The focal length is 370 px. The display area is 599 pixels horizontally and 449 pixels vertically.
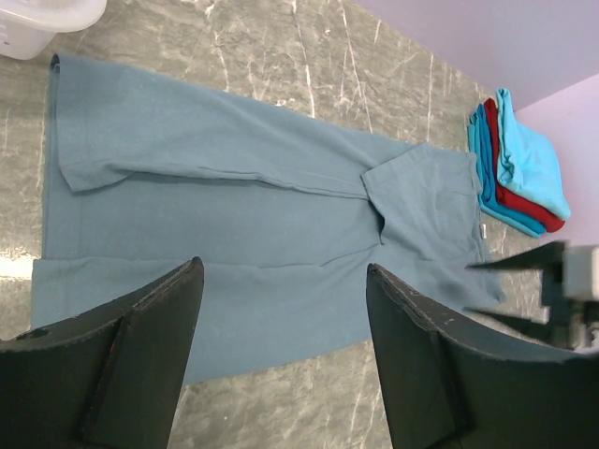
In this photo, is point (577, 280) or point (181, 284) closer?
point (181, 284)

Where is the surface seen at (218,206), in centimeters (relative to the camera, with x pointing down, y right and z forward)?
(-2.1, -8.0, 36.7)

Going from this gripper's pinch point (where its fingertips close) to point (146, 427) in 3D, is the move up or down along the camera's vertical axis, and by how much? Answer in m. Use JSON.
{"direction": "down", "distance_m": 0.036}

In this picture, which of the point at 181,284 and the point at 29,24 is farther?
the point at 29,24

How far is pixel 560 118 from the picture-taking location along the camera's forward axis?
0.835m

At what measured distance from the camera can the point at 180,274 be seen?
0.126m

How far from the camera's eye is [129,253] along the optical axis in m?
0.308

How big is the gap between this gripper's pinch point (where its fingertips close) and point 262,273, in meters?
0.233

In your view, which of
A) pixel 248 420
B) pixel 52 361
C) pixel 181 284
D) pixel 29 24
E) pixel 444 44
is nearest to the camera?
pixel 52 361

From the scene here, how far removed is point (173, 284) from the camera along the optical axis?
11.6 centimetres

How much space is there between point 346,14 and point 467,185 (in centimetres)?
36.3

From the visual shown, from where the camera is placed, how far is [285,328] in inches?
14.98

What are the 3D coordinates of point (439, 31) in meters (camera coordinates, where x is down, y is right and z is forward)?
(-0.357, 0.258, 0.662)

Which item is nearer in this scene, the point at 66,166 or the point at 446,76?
the point at 66,166

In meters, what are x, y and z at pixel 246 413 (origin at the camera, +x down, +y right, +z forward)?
(0.174, -0.048, 0.338)

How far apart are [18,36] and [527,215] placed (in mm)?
796

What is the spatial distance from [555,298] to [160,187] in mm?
394

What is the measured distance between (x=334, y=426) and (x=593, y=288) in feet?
0.901

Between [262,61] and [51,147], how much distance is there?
260mm

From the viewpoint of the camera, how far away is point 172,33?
0.382 meters

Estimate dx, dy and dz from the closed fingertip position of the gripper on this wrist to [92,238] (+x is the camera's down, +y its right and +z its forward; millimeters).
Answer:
(-9, -160, 144)

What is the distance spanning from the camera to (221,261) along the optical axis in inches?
14.02

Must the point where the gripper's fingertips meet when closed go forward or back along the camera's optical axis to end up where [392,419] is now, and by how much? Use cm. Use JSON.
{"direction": "back", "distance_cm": 4.2}

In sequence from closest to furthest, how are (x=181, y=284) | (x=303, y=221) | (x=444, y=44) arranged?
(x=181, y=284) → (x=303, y=221) → (x=444, y=44)

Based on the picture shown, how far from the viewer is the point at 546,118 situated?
2.821ft

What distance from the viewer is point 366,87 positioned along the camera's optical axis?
559 mm

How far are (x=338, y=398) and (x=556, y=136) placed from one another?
0.809 metres
